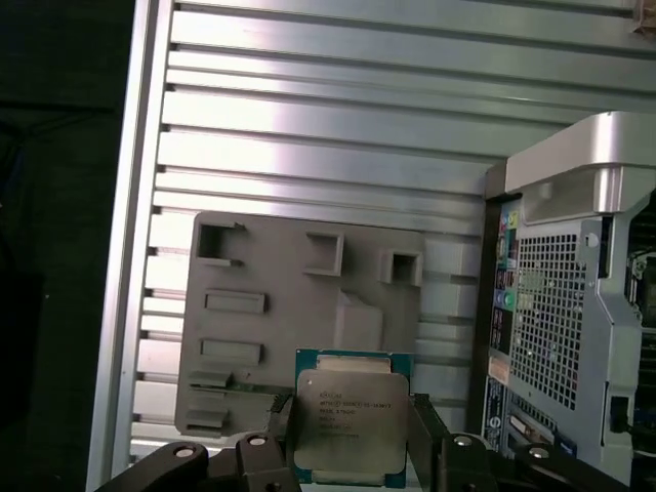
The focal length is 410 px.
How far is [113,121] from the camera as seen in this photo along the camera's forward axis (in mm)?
1190

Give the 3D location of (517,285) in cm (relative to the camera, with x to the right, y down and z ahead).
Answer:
(15.6, 2.8, 33.1)

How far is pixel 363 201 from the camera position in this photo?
389 mm

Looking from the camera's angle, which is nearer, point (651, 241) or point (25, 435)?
point (651, 241)

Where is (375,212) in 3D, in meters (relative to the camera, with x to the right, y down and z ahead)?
(0.047, -0.037, 0.389)

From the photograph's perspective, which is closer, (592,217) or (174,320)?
(592,217)

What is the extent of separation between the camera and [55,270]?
1.185 m

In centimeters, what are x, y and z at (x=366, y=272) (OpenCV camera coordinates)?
(3.7, 1.9, 38.2)

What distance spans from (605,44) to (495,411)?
1.220 ft

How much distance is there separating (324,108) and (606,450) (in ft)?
1.105

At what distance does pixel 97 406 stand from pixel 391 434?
0.341m

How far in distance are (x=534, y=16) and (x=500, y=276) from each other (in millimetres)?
259

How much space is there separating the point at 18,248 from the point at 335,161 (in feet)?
4.000

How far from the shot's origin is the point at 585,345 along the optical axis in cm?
23.9

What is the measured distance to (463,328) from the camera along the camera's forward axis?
1.274 feet

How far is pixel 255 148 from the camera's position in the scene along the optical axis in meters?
0.388

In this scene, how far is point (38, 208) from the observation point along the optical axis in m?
1.187

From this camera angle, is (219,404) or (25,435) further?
(25,435)

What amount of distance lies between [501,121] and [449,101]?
5.4 cm

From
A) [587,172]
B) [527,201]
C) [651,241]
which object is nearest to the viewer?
[587,172]

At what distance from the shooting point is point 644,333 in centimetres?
37.2

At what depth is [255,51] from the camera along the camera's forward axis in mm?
389

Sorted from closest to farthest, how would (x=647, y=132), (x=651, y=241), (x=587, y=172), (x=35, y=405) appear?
1. (x=647, y=132)
2. (x=587, y=172)
3. (x=651, y=241)
4. (x=35, y=405)
